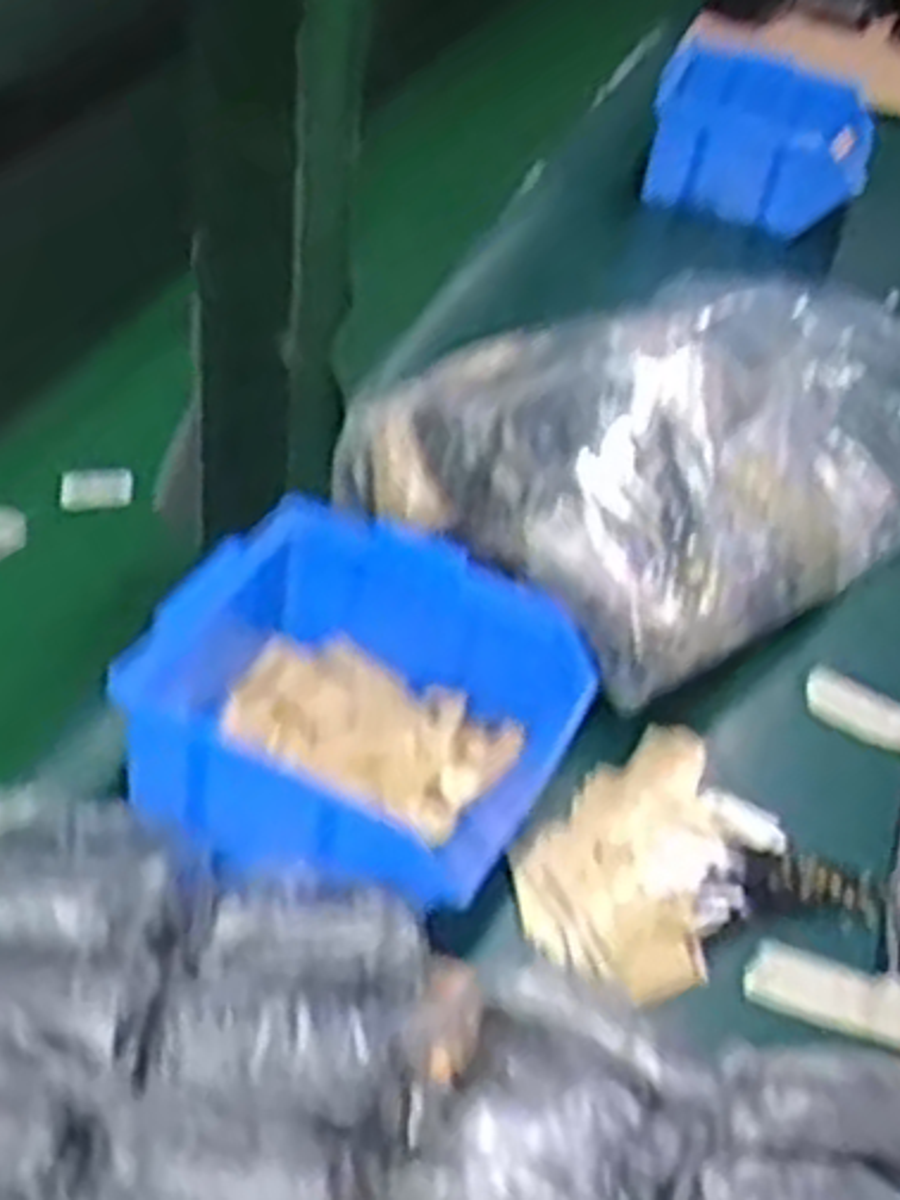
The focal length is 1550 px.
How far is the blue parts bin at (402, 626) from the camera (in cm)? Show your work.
Edges: (159, 607), (534, 807)
Actual size ≈ 15.1 cm
Apparent size = √((534 − 159)² + (807 − 607)²) = 425 px
Depth = focal length × actual size ÷ apparent size = 1550 × 15.1 ÷ 425 = 55.1 cm
